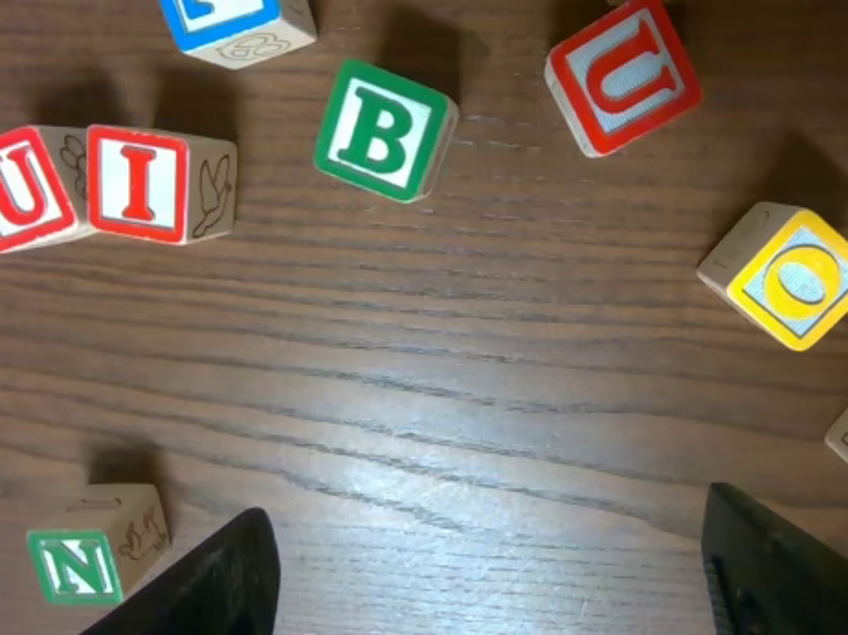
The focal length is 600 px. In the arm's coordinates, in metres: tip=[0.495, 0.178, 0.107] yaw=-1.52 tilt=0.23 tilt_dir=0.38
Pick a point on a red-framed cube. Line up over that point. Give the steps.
Red-framed cube: at (160, 173)
Where the gripper would land: (497, 361)
Offset right in the image ≈ -0.093 m
Offset up in the image ≈ 0.061 m
Image right, in the arm's axes = (cos(yaw), sin(yaw)) = (cos(-1.52), sin(-1.52)) = (0.051, -0.999)
Image up, in the arm's axes = (-sin(yaw), cos(yaw)) = (0.999, 0.051)
Move = offset right × image right + offset up × image up = -0.093 × (0.051, -0.999) + 0.061 × (0.999, 0.051) = (0.056, 0.096) m
New position = tip + move = (0.495, 0.178) + (0.056, 0.096) = (0.551, 0.274) m
Distance to move = √(0.056² + 0.096²) = 0.111 m
Already lined up (within 0.02 m)? 0.111 ≥ 0.02, so no
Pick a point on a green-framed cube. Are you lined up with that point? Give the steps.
Green-framed cube: at (390, 122)
Where the gripper would land: (497, 361)
Offset right in the image ≈ -0.028 m
Offset up in the image ≈ 0.074 m
Image right, in the arm's axes = (cos(yaw), sin(yaw)) = (cos(-1.52), sin(-1.52)) = (0.051, -0.999)
Image up, in the arm's axes = (-sin(yaw), cos(yaw)) = (0.999, 0.051)
Move = offset right × image right + offset up × image up = -0.028 × (0.051, -0.999) + 0.074 × (0.999, 0.051) = (0.072, 0.032) m
New position = tip + move = (0.495, 0.178) + (0.072, 0.032) = (0.567, 0.210) m
Distance to move = √(0.072² + 0.032²) = 0.079 m
Lined up (within 0.02 m)? 0.079 ≥ 0.02, so no
